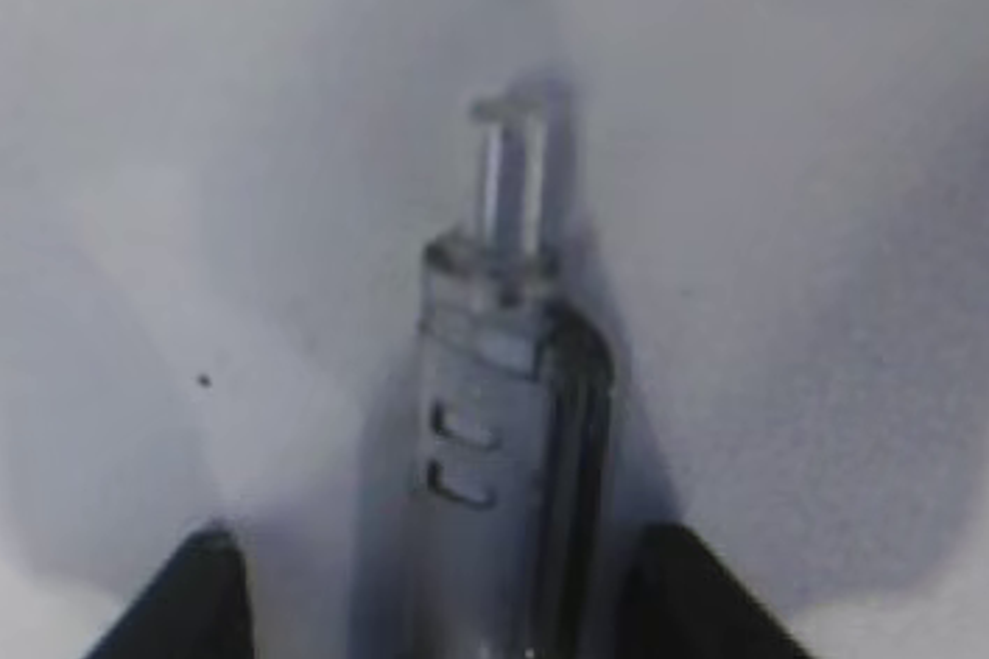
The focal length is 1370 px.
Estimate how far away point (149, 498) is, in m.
0.116
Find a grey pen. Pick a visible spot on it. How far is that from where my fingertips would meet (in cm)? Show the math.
Where the fingertips would meet: pixel (427, 569), depth ~ 12.1 cm
Grey pen: pixel (512, 369), depth ~ 10.5 cm
Ahead = object depth - fingertip depth = 10.5 - 12.1 = -1.6 cm
Right of the fingertips ~ 0.7 cm
Down from the fingertips ~ -1.9 cm
Total distance = sqrt(ahead**2 + right**2 + down**2) = sqrt((-1.6)**2 + 0.7**2 + (-1.9)**2) = 2.6 cm
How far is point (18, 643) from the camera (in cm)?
12.1
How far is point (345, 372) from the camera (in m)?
0.112
